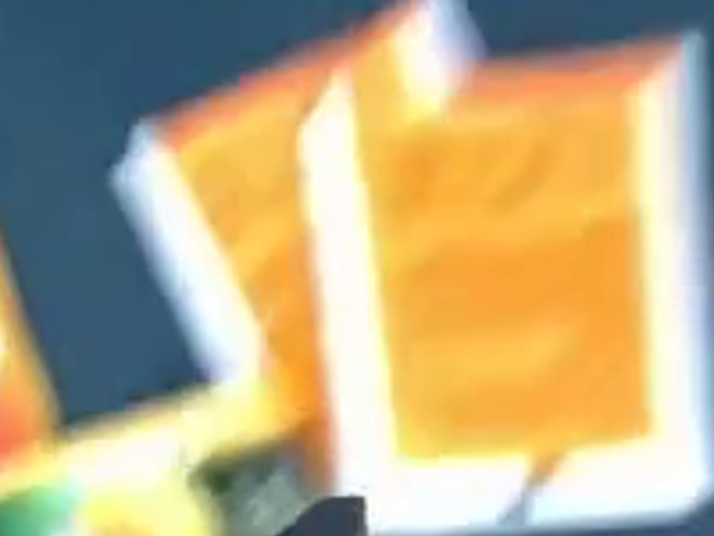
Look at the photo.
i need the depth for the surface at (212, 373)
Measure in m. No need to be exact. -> ~0.23 metres
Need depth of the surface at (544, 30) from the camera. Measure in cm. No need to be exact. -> ~20 centimetres
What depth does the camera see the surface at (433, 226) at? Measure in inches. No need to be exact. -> ~8 inches
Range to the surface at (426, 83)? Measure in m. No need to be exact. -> ~0.21 metres
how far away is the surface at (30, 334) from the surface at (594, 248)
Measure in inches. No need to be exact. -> ~4 inches
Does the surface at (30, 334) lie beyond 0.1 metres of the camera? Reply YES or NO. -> YES
